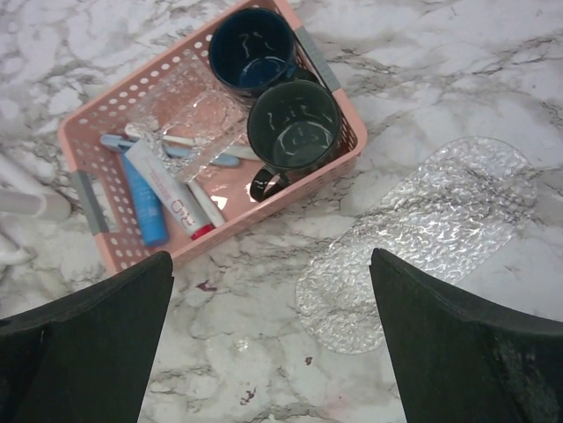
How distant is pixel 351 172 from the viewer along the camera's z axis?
1.304 feet

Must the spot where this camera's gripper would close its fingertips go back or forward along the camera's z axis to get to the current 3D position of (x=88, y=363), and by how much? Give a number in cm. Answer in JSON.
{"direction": "back", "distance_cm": 6.3}

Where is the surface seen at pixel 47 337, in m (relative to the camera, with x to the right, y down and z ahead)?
(-0.050, 0.026, 0.071)

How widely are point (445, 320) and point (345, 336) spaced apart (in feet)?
1.040

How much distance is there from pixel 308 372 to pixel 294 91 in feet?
0.983

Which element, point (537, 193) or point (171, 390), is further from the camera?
point (171, 390)

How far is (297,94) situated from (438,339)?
0.303 metres

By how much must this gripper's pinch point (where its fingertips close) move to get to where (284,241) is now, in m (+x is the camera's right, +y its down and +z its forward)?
(0.006, 0.012, 0.256)

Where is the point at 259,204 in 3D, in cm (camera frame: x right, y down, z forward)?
(-2.3, -0.9, 32.9)

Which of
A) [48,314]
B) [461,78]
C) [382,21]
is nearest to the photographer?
[48,314]

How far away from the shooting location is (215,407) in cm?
39.8

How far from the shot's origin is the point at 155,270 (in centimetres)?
13.0

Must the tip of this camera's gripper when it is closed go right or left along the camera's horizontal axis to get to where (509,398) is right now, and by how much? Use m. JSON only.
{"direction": "right", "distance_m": 0.046}

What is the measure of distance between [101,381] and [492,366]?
94 mm

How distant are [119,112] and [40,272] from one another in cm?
25.5

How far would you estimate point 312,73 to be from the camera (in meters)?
0.342

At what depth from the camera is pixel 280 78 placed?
343 mm

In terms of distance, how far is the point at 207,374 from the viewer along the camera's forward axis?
1.330 feet

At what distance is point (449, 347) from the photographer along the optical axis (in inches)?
3.09

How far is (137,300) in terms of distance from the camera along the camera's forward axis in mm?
114

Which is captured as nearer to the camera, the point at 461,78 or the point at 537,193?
the point at 537,193

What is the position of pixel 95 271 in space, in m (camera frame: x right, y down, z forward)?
(-0.252, 0.077, 0.456)

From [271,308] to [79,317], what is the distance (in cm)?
32.9

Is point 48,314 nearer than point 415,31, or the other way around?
point 48,314

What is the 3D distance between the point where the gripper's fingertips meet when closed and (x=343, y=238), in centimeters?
25.2

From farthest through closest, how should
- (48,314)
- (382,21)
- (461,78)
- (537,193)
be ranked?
(382,21) > (461,78) > (537,193) > (48,314)

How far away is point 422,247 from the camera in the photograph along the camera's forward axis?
370 mm
